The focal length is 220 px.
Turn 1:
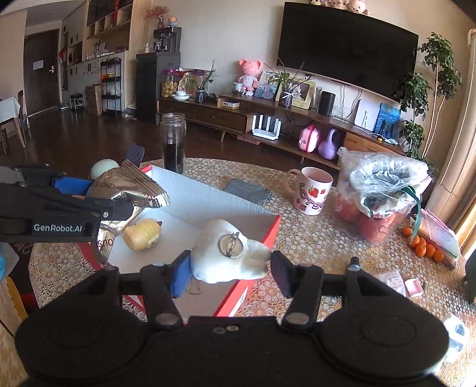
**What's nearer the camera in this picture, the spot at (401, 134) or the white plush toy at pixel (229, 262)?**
The white plush toy at pixel (229, 262).

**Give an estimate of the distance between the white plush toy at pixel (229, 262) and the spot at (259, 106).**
2.00 m.

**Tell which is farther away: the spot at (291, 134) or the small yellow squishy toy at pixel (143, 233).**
The spot at (291, 134).

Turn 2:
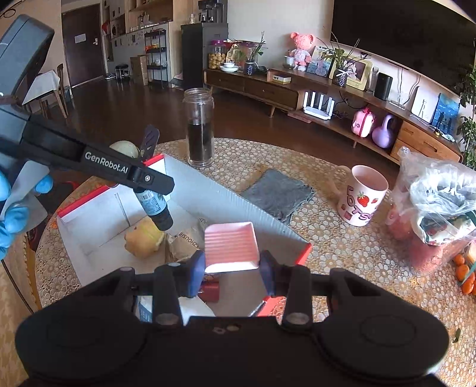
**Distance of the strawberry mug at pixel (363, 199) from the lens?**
0.35 m.

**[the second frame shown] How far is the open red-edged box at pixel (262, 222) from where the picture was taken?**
0.27 m.

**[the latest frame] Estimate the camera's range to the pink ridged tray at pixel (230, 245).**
0.16 m.

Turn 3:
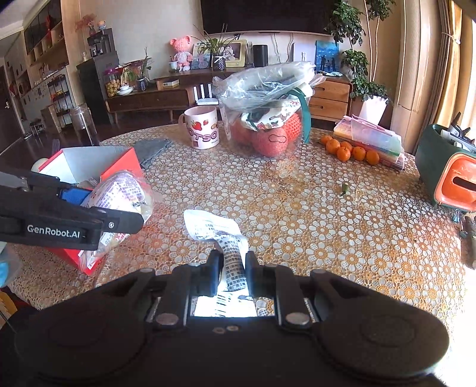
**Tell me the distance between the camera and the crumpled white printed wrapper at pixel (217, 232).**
0.14 m.

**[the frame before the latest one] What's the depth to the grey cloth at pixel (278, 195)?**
0.44 m.

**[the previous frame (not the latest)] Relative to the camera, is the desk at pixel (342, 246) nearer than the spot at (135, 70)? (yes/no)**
Yes.

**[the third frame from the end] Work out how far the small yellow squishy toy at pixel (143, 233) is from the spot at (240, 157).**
1.62 m.

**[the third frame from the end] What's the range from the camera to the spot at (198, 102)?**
2.07 m.

